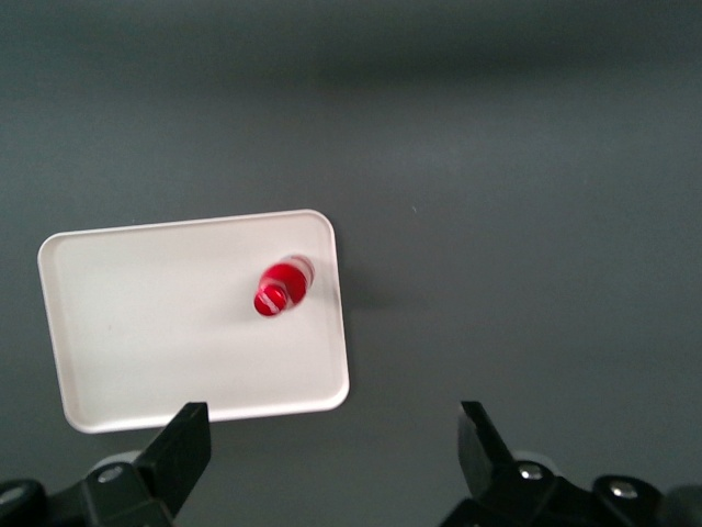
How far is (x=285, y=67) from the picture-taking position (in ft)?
1.700

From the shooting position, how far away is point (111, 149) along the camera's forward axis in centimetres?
51.5

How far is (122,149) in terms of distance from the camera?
516mm

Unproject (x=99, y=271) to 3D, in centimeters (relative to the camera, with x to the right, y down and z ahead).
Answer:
(-32.3, 1.0, 52.8)

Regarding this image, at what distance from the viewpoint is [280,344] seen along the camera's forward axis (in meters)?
0.550

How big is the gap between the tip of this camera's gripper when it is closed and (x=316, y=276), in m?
0.394

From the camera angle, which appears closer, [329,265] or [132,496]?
[132,496]

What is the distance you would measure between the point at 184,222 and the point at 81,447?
1.073ft

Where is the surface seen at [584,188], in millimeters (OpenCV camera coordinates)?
(302, -100, 555)

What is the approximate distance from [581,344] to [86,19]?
29.63 inches

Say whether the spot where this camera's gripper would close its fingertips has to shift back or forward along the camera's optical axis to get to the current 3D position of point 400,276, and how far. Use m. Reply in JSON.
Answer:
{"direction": "forward", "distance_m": 0.397}

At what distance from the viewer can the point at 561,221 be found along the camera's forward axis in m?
0.557

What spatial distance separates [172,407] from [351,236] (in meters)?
0.324

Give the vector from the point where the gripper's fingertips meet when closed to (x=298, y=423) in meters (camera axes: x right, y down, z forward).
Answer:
(-0.066, 0.159, 0.408)

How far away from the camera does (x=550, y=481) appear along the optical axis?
0.295 ft

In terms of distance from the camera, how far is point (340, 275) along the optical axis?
0.547m

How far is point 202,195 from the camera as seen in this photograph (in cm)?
52.7

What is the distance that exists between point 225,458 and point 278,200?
34.9 centimetres

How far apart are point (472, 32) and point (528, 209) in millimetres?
235

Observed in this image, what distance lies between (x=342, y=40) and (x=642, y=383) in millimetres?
614

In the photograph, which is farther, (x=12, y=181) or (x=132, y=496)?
(x=12, y=181)

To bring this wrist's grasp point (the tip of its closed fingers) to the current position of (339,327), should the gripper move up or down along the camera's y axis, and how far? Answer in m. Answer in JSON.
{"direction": "down", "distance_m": 0.030}

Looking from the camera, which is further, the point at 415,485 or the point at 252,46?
the point at 415,485

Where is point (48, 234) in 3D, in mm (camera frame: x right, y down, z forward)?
(-382, -37, 520)

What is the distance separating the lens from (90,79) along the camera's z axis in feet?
1.661
